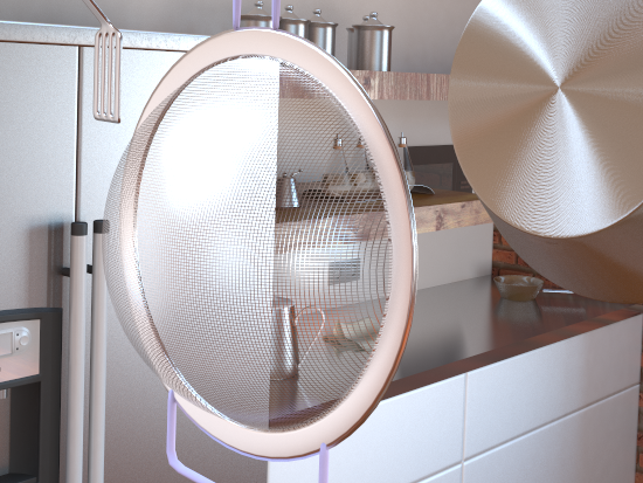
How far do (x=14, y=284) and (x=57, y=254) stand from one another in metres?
0.10

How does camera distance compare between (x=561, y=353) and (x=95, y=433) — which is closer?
(x=95, y=433)

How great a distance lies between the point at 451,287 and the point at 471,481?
1.08m

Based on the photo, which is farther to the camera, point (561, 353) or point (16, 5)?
point (561, 353)

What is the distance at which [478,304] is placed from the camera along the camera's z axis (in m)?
3.84

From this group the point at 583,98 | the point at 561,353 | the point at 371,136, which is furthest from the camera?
the point at 561,353

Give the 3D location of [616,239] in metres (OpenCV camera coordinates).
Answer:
(0.12, 0.00, 0.43)

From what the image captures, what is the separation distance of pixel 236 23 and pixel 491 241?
3.84m

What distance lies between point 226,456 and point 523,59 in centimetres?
209

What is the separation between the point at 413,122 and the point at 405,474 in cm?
147

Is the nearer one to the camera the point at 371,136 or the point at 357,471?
the point at 371,136

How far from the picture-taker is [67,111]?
2.00 m

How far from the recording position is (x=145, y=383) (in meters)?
2.24

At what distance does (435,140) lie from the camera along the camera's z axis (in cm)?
403

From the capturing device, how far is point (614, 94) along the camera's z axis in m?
0.42

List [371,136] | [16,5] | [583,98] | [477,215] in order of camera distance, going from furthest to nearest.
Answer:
[477,215], [16,5], [371,136], [583,98]

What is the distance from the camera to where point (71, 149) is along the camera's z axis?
203cm

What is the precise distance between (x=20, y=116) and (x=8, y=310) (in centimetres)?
36

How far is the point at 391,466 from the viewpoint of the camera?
2.91 m

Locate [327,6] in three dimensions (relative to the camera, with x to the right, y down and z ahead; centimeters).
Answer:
(2, -81, 350)

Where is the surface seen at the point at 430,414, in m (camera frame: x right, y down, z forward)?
(0.32, 0.50, 3.02)

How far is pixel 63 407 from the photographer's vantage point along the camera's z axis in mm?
2102

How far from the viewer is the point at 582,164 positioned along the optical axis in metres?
0.43
